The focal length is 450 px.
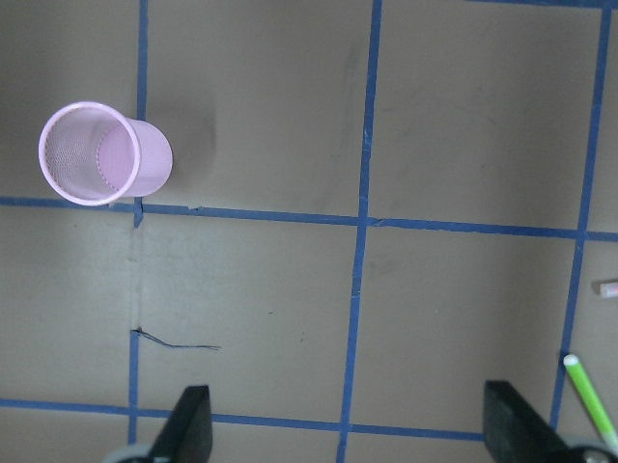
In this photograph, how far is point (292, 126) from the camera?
0.481 m

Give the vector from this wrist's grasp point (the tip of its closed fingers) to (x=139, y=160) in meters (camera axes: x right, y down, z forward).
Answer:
(-0.161, -0.120, 0.232)

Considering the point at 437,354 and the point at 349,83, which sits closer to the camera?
the point at 349,83

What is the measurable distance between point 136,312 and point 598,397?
1.750 ft

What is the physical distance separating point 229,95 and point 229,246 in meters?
0.163

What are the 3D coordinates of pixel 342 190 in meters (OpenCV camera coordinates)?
(0.034, -0.045, 0.488)

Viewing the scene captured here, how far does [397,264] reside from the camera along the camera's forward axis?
0.496m

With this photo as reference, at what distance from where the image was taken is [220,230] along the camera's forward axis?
49.6cm

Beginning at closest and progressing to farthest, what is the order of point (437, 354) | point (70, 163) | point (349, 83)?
point (70, 163)
point (349, 83)
point (437, 354)

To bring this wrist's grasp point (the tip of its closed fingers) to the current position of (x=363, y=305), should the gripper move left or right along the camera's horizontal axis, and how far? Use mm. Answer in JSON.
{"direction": "right", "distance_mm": 47}

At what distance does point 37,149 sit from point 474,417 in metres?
0.575

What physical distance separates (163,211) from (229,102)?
139mm

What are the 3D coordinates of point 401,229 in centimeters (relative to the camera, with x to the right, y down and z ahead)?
(9.9, -0.3, 49.1)

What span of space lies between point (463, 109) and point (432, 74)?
5.0 centimetres

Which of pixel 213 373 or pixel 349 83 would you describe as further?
pixel 213 373

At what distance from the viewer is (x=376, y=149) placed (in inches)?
18.98

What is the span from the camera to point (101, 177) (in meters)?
0.484

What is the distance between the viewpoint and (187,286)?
50.4cm

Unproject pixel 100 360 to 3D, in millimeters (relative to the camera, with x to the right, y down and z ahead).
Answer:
(-242, 148, 516)

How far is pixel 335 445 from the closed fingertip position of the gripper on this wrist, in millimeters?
409

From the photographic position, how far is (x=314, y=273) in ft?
1.638

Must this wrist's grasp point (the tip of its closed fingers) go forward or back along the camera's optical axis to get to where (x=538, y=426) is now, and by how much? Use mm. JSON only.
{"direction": "back", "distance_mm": 45}

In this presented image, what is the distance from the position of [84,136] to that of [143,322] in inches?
8.32

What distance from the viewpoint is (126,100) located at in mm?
482

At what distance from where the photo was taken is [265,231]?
1.624 feet

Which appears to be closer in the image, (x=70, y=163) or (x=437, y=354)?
(x=70, y=163)

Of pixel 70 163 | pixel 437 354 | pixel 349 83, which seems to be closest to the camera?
pixel 70 163
